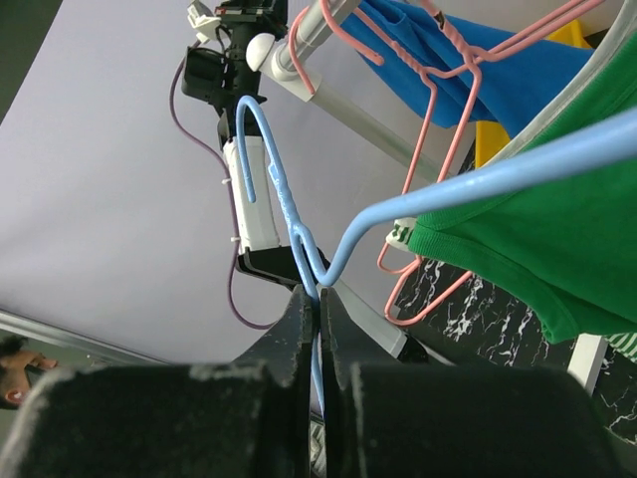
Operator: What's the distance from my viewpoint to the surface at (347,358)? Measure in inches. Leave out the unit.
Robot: 3.2
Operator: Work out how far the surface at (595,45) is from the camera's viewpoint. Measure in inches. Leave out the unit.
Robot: 30.8
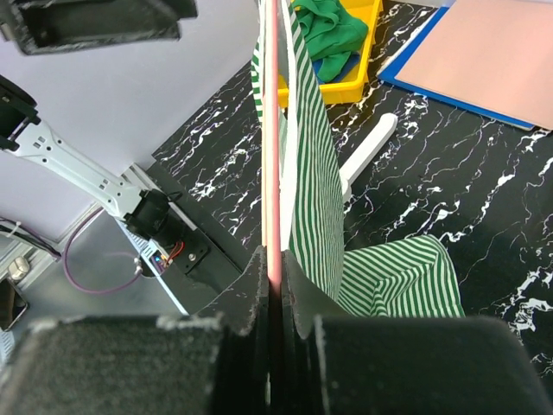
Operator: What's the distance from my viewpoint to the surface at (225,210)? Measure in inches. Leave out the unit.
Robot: 28.1
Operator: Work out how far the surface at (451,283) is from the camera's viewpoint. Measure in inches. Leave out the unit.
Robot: 18.6
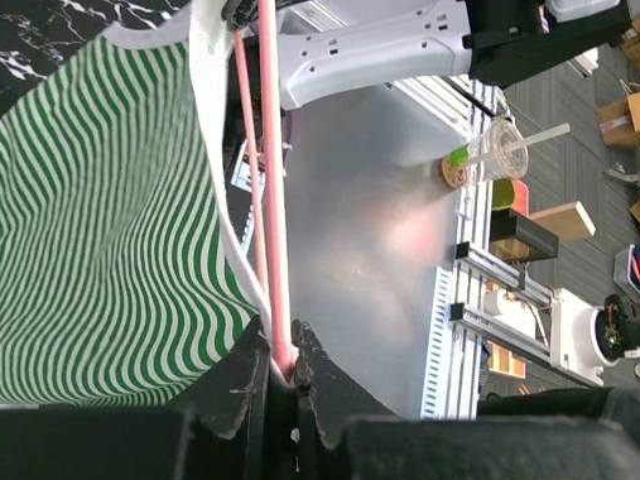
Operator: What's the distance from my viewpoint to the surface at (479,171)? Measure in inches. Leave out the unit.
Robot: 33.3
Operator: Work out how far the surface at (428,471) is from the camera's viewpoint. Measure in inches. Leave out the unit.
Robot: 1.5
